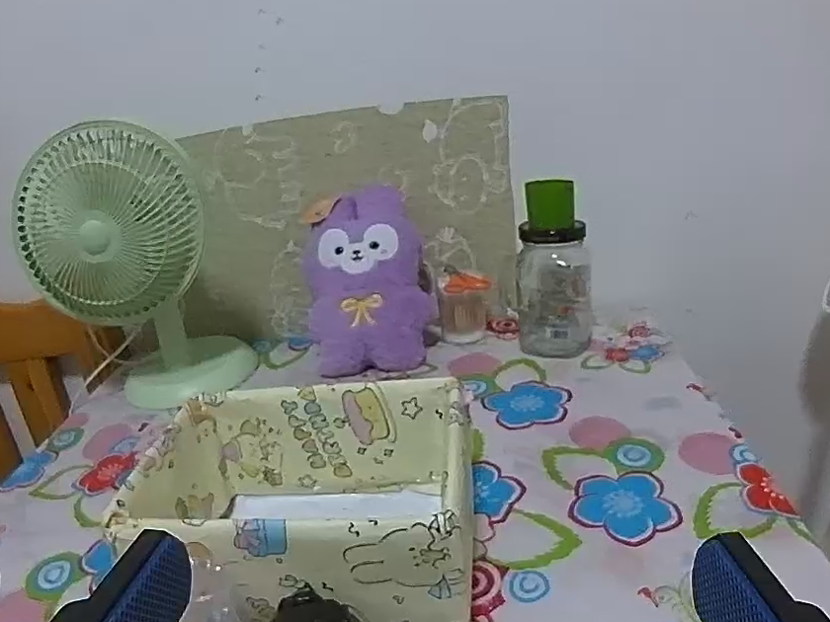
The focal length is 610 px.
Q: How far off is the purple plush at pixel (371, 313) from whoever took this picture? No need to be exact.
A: 64 centimetres
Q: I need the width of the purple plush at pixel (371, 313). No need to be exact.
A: 12 centimetres
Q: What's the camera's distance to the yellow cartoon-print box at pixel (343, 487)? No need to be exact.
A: 43 centimetres
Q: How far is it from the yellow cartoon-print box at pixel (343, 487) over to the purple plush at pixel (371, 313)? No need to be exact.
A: 25 centimetres
